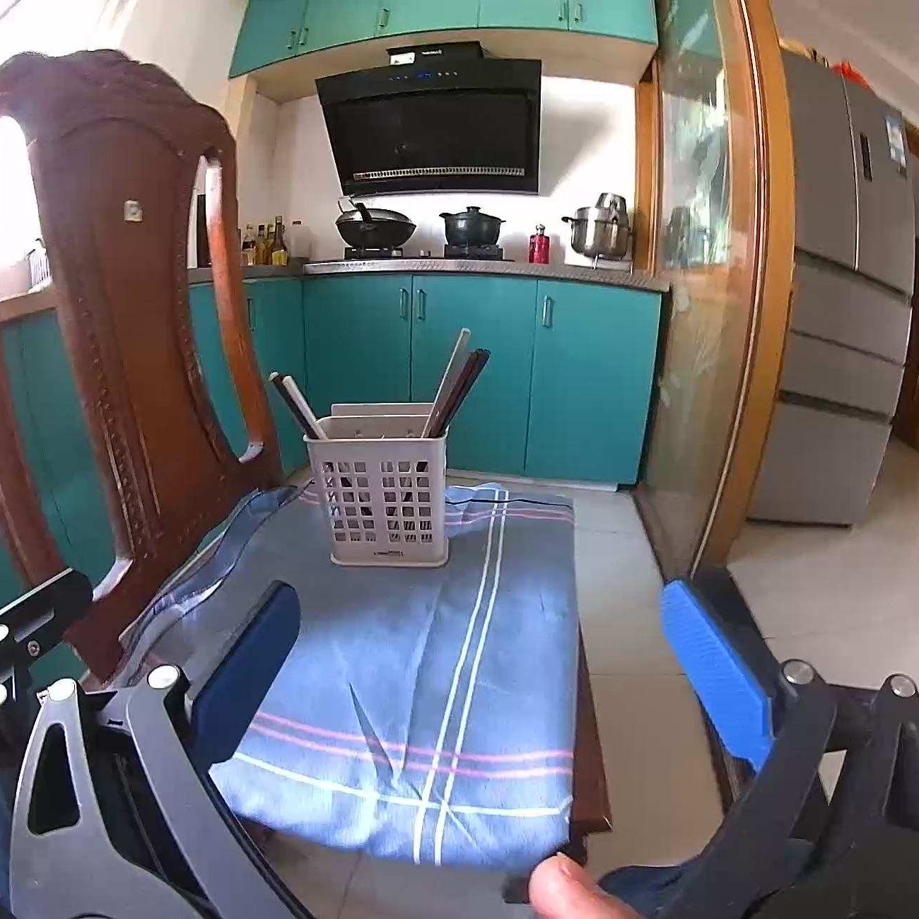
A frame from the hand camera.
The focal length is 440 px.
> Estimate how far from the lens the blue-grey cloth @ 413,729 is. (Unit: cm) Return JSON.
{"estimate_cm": 27.7}
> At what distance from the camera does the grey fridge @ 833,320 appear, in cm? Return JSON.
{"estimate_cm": 108.4}
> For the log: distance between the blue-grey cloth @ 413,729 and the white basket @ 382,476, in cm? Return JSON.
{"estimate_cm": 24.2}
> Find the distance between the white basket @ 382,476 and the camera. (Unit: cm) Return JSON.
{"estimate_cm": 42.5}
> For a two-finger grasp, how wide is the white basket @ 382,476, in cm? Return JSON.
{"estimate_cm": 13.4}
